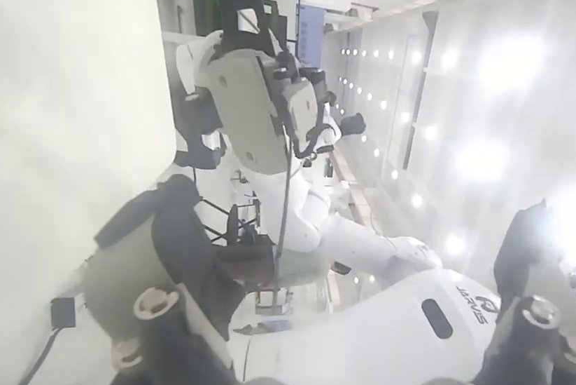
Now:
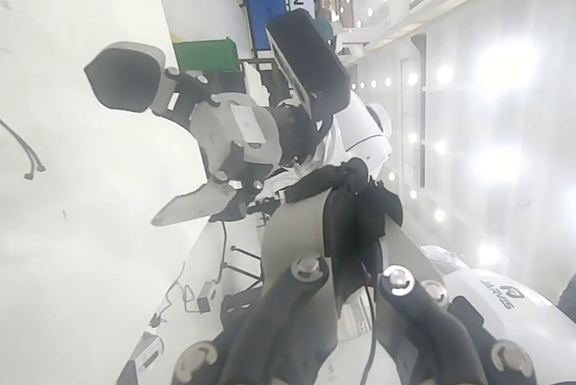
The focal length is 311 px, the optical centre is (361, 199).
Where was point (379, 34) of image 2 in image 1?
[391, 1]
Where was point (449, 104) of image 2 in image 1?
[447, 91]
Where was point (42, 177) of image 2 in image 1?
out of view
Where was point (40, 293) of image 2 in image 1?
out of view
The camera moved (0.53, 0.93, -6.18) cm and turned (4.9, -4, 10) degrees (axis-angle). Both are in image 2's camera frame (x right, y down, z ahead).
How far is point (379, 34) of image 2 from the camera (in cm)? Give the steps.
Match in image 1: (391, 1)
Lens distortion: small
Without the rotation = (391, 1) rotated by (-4.9, 4, -10) degrees = (380, 32)
Disparity in y = 32 - 34 = -2 px, too small to triangulate
Depth ≈ 636.4 cm
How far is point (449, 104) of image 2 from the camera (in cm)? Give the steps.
Match in image 1: (447, 91)
Lens distortion: small
Without the rotation = (447, 91) rotated by (-4.9, 4, -10) degrees = (450, 103)
Disparity in x = 450 - 449 = 1 px, too small to triangulate
Depth ≈ 522.7 cm
